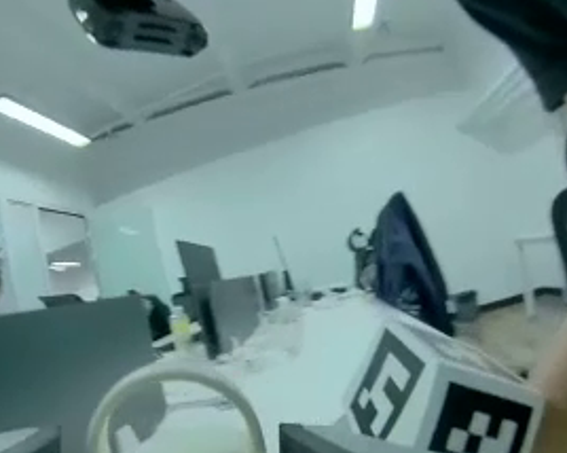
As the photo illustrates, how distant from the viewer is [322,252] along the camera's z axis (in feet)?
11.575

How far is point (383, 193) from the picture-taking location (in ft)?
11.825

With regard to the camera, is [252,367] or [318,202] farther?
[318,202]

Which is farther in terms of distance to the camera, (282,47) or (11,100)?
(282,47)

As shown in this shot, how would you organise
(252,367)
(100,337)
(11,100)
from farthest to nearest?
(11,100) > (252,367) > (100,337)

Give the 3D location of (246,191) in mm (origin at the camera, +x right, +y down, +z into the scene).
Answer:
(-404, -398, 3657)

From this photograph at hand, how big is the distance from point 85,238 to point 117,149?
1296mm

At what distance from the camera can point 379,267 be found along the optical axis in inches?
55.43

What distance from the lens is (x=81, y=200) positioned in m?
3.431

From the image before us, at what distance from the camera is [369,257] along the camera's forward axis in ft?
7.304

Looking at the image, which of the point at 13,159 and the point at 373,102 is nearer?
the point at 13,159

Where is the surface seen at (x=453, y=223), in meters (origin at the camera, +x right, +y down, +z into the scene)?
(1.831, -0.069, 3.520)

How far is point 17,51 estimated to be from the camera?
6.799 feet

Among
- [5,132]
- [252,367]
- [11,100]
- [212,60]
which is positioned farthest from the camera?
[212,60]

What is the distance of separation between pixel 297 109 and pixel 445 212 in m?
1.963

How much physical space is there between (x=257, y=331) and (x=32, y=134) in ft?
11.068

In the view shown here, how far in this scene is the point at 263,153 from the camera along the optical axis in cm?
372.2

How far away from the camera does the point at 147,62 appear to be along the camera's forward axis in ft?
9.808

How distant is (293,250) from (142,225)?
1.787m

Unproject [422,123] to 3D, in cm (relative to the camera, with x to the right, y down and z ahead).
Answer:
(157.7, -114.9, 370.5)

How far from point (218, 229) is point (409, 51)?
3160mm

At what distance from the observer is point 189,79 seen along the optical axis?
11.601ft

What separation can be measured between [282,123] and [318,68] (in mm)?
847
